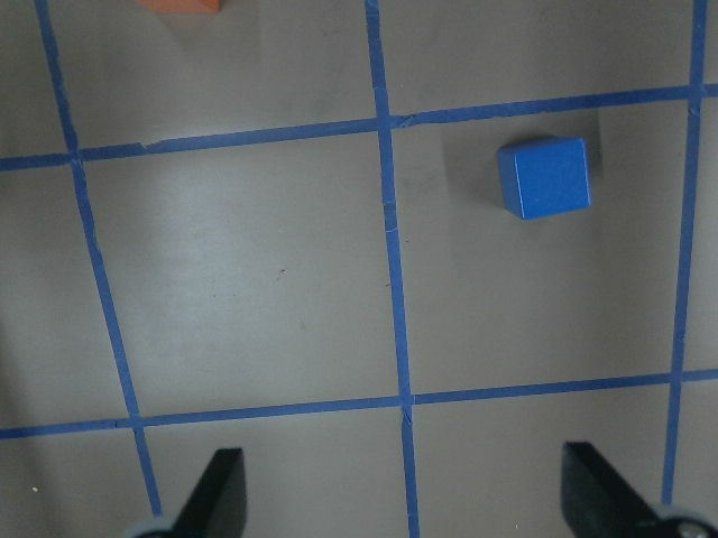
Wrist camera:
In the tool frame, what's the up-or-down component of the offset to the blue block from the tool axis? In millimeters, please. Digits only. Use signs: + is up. 101
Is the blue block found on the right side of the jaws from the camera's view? Yes
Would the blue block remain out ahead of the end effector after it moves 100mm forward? Yes
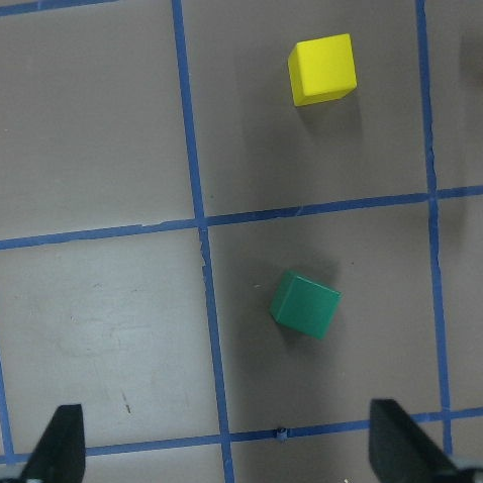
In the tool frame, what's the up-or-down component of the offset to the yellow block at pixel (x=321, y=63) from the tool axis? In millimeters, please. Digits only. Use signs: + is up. 193
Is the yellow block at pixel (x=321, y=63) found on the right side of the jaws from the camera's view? Yes
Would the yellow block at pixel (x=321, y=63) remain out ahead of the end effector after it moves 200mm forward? Yes
